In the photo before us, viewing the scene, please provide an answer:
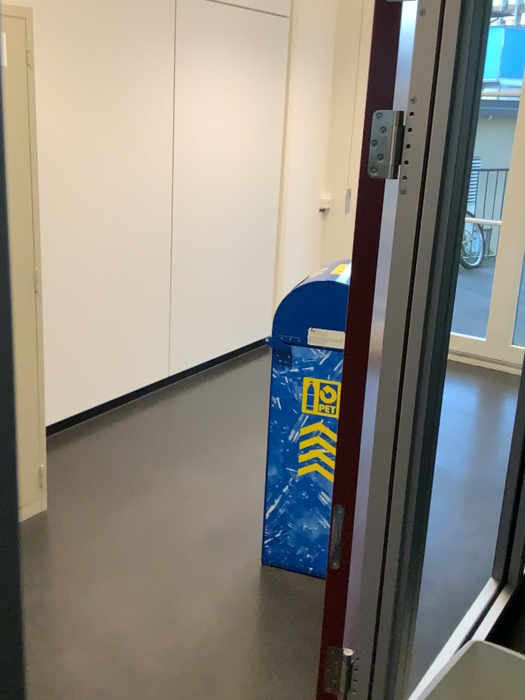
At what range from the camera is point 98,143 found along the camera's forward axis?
3.50 meters

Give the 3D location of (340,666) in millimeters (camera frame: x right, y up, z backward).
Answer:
(168, -683, -1687)

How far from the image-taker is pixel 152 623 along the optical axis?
95.4 inches

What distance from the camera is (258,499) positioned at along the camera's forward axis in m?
3.20

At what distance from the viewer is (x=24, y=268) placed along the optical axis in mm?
2591

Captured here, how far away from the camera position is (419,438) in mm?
1431

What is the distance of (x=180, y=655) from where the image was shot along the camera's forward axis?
2.29 m

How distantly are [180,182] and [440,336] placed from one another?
294cm

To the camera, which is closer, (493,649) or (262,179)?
(493,649)

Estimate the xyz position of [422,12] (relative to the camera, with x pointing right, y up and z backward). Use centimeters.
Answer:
(27, 57, -126)

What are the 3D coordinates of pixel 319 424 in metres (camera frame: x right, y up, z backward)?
(0.19, -0.25, -2.55)

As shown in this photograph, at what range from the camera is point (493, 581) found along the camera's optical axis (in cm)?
240

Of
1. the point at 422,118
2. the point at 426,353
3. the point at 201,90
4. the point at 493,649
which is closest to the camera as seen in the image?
the point at 422,118

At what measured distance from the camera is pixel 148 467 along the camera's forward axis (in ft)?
11.3

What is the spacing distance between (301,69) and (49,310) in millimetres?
2561

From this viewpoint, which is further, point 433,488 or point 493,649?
point 433,488

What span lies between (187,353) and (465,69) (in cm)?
346

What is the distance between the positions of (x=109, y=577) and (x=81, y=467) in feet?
2.75

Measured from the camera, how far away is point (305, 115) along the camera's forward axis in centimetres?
491

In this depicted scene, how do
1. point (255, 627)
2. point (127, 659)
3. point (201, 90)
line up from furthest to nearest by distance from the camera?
point (201, 90)
point (255, 627)
point (127, 659)

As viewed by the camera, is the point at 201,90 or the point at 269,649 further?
the point at 201,90

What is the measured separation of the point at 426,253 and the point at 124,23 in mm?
2691

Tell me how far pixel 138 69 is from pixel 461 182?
8.89ft
